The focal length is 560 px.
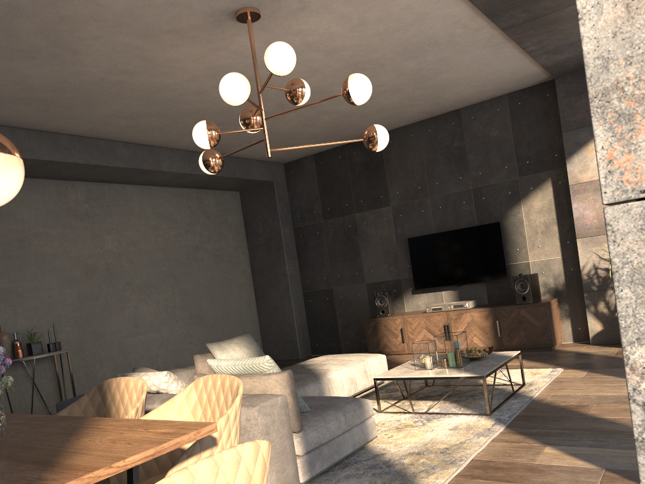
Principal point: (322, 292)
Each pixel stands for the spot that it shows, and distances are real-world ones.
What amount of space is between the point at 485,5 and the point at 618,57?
4.11 m

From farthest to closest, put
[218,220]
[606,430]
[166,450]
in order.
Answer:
[218,220]
[606,430]
[166,450]

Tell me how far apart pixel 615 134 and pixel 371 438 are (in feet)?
10.7

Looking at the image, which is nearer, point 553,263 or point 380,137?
point 380,137

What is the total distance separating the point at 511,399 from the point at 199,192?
5584mm

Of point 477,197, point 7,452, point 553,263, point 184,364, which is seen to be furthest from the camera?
point 184,364

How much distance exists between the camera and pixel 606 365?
5.13 metres

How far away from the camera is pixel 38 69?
4227mm

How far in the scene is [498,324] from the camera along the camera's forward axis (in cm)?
648

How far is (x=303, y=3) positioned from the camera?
381cm

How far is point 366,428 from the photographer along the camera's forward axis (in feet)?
11.9

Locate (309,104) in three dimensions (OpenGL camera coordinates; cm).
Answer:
(-8, 123, -365)

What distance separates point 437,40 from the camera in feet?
15.7

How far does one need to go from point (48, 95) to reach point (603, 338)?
6.06 metres

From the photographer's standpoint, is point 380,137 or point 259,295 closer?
point 380,137

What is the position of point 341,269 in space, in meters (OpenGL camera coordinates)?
(0.28, 0.35, -8.32)

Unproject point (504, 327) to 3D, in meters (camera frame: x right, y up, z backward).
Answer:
(2.12, -0.40, -6.48)

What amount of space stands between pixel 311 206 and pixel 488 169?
2.75 m

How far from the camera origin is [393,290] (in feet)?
25.7

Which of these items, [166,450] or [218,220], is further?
[218,220]

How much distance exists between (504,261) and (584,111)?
1870 millimetres

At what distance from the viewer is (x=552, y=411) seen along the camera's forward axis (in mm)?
3952

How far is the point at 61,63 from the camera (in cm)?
419
